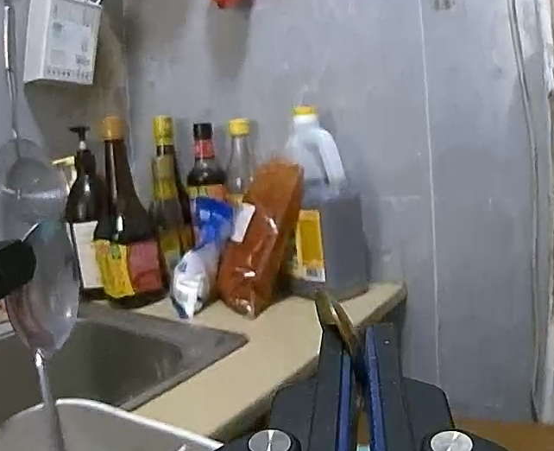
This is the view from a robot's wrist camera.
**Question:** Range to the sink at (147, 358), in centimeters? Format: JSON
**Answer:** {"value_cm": 63.1}

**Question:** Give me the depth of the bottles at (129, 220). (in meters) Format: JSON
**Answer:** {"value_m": 0.720}

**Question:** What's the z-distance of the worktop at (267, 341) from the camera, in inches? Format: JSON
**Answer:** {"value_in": 22.6}

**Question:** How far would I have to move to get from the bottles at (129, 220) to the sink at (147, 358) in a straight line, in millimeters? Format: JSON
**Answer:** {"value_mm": 196}

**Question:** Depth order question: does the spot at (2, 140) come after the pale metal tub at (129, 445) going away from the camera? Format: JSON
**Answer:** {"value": true}

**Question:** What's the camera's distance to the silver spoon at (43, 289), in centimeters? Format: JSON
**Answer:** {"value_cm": 21.5}

